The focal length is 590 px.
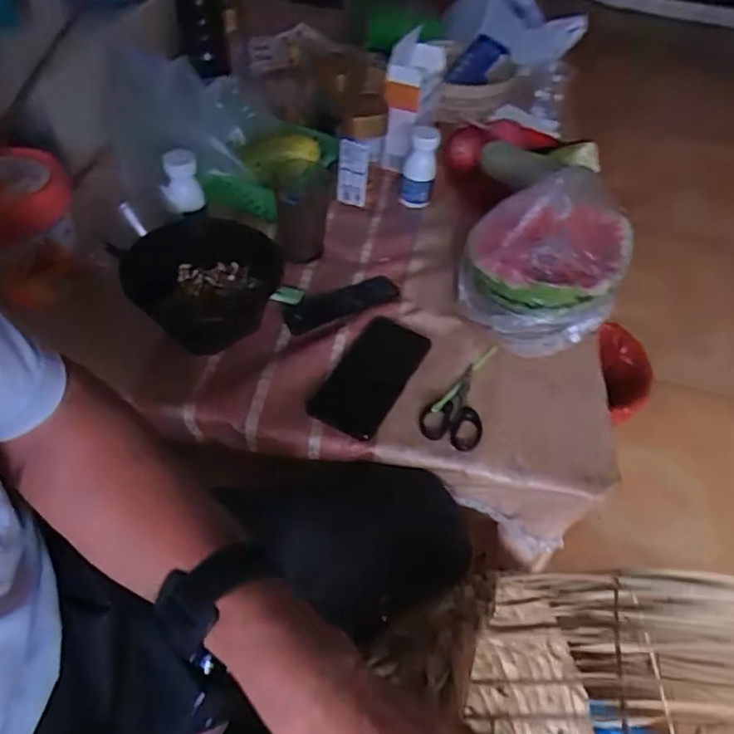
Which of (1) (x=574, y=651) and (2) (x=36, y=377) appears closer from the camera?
(2) (x=36, y=377)

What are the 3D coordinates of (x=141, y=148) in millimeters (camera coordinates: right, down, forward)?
(-313, -304, 815)

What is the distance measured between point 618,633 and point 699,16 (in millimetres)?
2377

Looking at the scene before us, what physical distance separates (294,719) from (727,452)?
1.030m

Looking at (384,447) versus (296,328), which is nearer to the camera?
(384,447)

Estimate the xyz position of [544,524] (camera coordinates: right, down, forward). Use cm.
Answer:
(18.9, 16.7, 62.4)

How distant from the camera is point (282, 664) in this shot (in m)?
0.284

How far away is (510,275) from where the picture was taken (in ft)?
2.016

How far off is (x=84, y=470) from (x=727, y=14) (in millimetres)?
2699

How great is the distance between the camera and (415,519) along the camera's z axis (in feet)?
1.927

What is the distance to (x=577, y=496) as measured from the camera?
1.924 feet

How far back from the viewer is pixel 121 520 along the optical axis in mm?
358

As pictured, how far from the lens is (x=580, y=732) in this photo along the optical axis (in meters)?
0.709

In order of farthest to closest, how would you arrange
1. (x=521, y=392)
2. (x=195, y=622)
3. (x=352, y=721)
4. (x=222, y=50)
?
(x=222, y=50)
(x=521, y=392)
(x=195, y=622)
(x=352, y=721)

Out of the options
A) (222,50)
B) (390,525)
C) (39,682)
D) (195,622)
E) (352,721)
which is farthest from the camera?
(222,50)

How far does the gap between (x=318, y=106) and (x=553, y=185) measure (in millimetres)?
485

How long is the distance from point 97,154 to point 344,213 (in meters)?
0.370

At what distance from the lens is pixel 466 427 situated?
0.619 m

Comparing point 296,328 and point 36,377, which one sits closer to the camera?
point 36,377

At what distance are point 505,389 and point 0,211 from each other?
0.572 meters

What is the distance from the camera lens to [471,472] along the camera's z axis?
0.596 meters

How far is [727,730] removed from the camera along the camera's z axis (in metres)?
0.638

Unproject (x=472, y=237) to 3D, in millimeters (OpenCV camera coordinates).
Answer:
(118, -145, 657)
